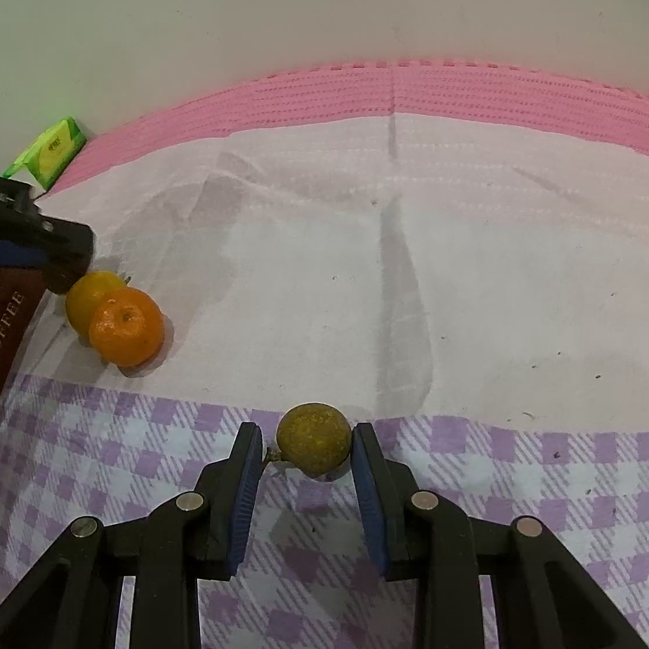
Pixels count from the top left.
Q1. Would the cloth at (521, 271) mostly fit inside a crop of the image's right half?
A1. yes

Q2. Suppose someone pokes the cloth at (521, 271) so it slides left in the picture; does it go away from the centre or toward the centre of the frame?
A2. toward the centre

